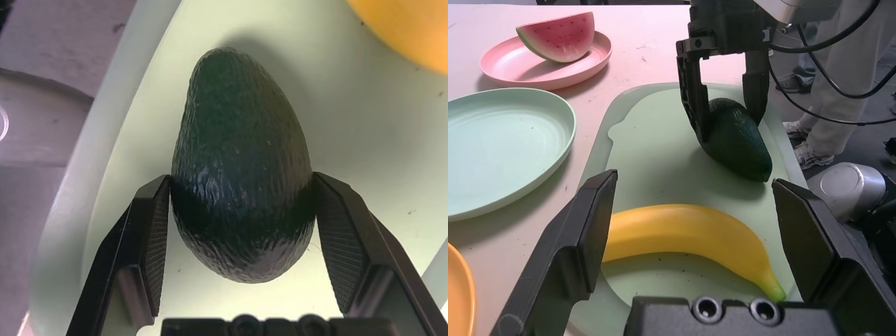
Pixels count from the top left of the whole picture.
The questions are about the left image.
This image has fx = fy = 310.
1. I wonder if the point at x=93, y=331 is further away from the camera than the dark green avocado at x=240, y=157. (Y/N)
N
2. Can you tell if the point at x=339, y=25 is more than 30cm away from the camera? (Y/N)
N
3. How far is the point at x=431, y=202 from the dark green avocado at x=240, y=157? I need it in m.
Close to 0.125m.
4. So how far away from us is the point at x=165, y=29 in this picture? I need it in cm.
About 14.5cm from the camera.
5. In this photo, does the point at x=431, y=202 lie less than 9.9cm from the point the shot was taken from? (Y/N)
N
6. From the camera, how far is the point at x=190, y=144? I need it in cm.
Looks like 11.6cm.
